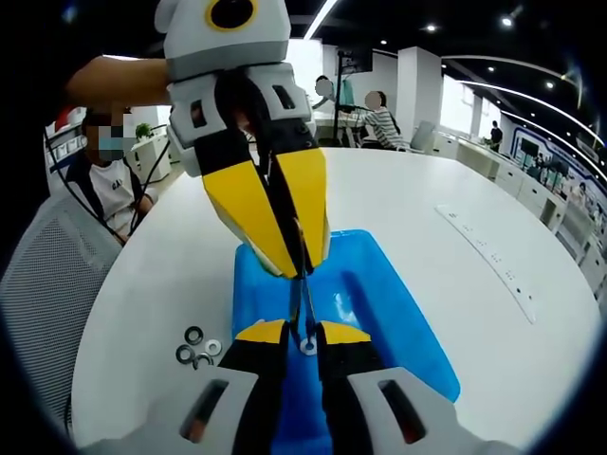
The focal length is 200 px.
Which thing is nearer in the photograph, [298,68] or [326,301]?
[326,301]

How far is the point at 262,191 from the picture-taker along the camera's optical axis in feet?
0.229

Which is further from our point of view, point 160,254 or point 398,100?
point 398,100

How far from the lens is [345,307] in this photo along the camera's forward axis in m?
0.173

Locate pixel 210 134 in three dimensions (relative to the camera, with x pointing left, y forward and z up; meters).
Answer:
(0.042, 0.073, 0.042)

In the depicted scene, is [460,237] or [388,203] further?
[388,203]

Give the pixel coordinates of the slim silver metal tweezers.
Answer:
(305, 301)

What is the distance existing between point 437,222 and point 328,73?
427.2 cm

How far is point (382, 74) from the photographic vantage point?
3.089m

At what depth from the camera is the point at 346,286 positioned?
19.2 centimetres

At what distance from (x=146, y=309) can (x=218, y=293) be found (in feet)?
0.299

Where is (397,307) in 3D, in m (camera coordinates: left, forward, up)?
(-0.070, 0.132, -0.057)

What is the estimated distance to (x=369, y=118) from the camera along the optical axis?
5.883 feet

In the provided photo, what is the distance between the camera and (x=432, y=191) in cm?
40.8

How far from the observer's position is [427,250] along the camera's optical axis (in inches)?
9.38

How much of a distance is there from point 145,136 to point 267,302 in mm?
3998

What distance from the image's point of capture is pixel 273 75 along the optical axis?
9.5cm

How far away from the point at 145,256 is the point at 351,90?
6.120ft
